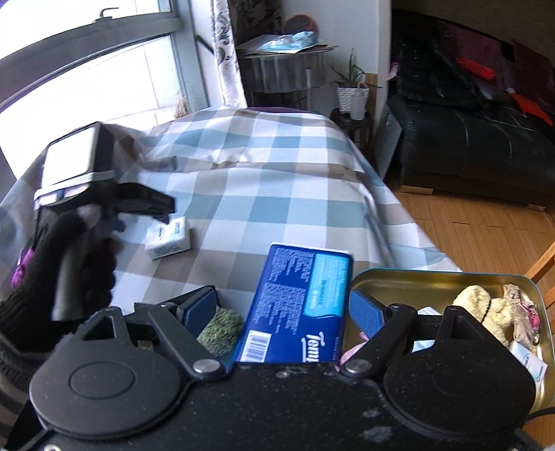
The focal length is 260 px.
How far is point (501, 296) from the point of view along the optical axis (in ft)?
0.839

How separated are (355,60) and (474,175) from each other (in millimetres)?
693

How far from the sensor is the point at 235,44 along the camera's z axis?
0.670 m

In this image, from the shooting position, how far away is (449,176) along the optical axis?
34.69 inches

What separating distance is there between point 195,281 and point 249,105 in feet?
2.462

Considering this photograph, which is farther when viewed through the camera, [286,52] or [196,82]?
[196,82]

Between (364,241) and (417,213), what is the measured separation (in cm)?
69.0

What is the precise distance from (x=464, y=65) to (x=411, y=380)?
166.8 cm

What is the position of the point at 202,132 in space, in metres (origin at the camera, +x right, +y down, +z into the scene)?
(-0.206, -0.238, 0.591)

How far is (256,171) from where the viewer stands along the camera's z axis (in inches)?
18.43

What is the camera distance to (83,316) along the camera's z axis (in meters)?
0.159

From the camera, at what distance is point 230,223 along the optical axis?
406 mm

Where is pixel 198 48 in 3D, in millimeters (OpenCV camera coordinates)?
(-435, -893, 1005)

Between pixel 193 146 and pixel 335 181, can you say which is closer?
pixel 335 181

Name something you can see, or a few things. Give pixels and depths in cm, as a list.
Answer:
- black sofa [468,139]: 73.6 cm
- wooden floor [479,236]: 80.8 cm
- blue tissue box [298,305]: 23.9 cm
- gold metal tray [416,281]: 29.2 cm
- white tissue pack [169,238]: 35.8 cm
- green fuzzy ball [220,330]: 21.0 cm

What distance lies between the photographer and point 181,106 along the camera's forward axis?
1129 millimetres

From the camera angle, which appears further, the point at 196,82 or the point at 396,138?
the point at 196,82

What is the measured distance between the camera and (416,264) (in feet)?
1.335
